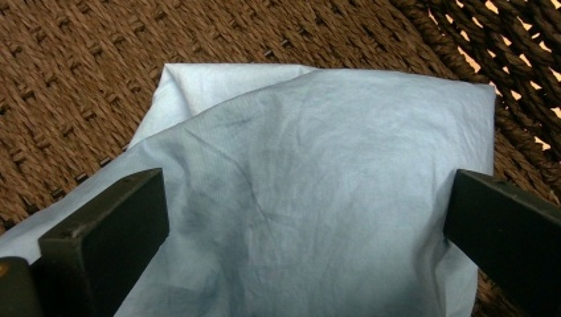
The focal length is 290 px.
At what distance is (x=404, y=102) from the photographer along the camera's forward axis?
0.087m

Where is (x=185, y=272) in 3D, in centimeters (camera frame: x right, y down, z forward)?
(-3.1, 3.8, 9.5)

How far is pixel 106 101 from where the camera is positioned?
144 millimetres

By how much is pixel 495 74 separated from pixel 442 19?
3.8 cm

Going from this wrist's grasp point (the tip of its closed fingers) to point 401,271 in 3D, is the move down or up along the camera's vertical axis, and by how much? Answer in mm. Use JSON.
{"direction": "down", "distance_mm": 22}

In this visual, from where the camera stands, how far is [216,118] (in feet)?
0.301

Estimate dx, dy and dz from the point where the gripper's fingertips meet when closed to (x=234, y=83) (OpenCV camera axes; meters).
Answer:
(-0.030, -0.042, 0.018)

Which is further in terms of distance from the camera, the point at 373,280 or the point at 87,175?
the point at 87,175

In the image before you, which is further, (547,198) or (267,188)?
(547,198)

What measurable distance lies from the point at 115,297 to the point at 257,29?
13.6 cm

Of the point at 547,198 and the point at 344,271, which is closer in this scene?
the point at 344,271

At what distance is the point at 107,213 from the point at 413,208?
0.249 ft

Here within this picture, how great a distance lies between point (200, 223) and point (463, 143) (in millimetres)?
87

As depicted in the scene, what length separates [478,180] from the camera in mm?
76

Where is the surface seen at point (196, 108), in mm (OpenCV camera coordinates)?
(-38, -23, 131)

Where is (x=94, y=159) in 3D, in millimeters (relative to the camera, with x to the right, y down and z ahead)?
(-91, 0, 140)

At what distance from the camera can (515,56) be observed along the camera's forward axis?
0.408 ft

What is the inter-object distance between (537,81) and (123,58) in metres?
0.197

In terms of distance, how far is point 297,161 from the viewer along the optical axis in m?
0.082

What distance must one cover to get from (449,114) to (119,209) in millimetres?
96

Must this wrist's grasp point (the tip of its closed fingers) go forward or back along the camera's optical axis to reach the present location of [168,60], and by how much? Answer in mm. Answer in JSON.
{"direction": "forward", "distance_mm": 35}

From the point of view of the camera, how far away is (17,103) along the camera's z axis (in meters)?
0.142

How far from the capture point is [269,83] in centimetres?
12.9

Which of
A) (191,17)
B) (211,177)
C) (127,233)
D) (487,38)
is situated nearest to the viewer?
(127,233)

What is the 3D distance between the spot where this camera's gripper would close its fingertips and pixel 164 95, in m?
0.078

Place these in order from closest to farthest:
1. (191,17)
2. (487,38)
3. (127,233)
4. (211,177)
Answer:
(127,233) → (211,177) → (487,38) → (191,17)

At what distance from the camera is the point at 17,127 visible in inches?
5.53
